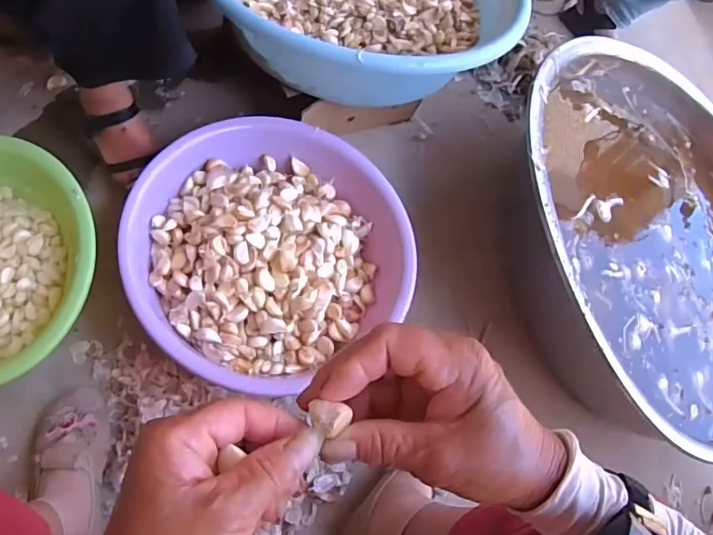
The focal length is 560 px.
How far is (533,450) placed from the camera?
0.245 metres

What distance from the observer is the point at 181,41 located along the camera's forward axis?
0.480 metres

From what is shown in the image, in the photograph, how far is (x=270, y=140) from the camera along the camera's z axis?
0.747 metres

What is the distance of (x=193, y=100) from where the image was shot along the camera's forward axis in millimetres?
825

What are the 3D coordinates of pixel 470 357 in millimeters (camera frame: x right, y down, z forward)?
(52, 40, 246)

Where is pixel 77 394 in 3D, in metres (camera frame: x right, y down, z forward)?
(-0.325, 0.152, 0.583)

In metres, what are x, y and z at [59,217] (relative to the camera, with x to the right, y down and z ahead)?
(-0.382, -0.067, 0.643)

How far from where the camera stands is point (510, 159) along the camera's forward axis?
98.8cm

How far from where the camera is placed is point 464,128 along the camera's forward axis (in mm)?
988

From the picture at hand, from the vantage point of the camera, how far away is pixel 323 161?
76.1 centimetres

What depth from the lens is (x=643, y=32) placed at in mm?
1333

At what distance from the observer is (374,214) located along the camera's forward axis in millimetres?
754
